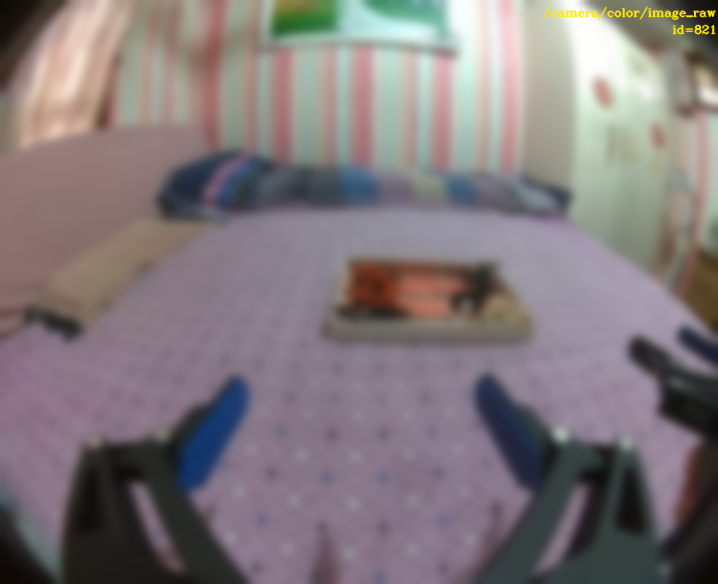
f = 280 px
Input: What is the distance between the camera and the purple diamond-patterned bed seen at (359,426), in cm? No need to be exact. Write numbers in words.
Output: twenty-seven centimetres
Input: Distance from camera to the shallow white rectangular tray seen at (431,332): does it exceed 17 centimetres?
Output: yep
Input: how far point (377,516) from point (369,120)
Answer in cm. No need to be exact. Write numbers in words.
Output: one hundred eighty-eight centimetres
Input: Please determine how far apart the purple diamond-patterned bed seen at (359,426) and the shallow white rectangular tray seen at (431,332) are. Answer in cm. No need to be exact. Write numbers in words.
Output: eighteen centimetres
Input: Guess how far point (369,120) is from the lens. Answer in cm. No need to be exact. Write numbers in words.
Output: one hundred fifty-three centimetres
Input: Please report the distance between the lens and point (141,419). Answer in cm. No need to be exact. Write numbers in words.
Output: twenty-three centimetres
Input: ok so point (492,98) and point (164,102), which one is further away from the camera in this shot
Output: point (492,98)
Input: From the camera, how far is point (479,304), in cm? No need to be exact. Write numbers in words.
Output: forty-six centimetres
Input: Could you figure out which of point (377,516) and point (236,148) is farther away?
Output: point (236,148)
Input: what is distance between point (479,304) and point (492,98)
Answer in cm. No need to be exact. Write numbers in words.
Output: one hundred eighty-one centimetres
